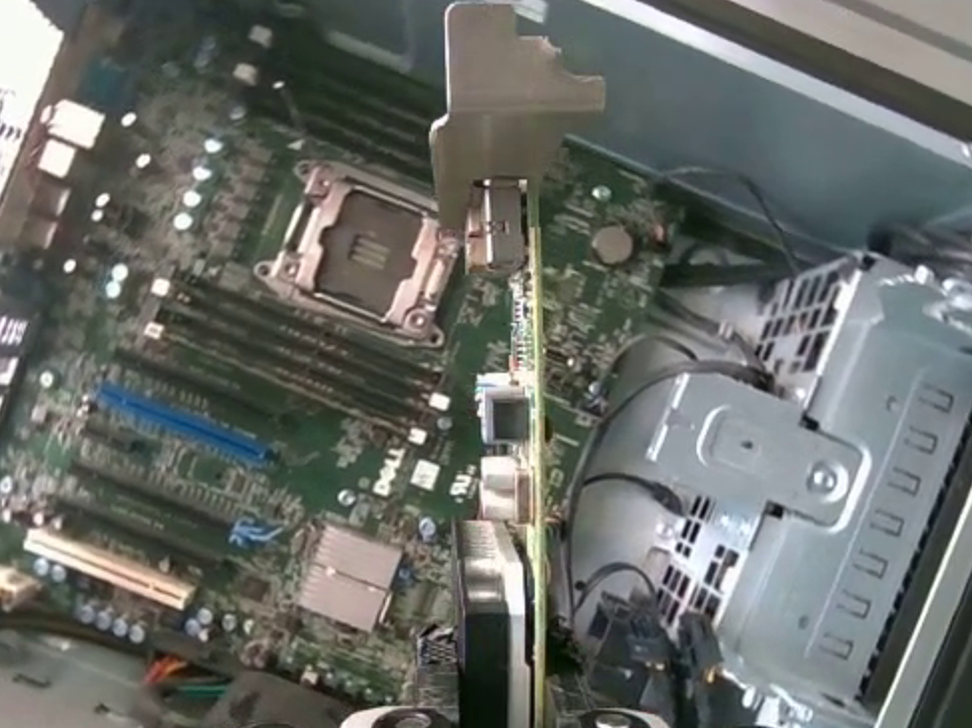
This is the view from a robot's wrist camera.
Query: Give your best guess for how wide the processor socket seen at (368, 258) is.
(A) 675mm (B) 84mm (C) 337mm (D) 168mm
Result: B
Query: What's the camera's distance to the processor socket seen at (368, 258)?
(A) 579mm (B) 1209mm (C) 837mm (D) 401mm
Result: D
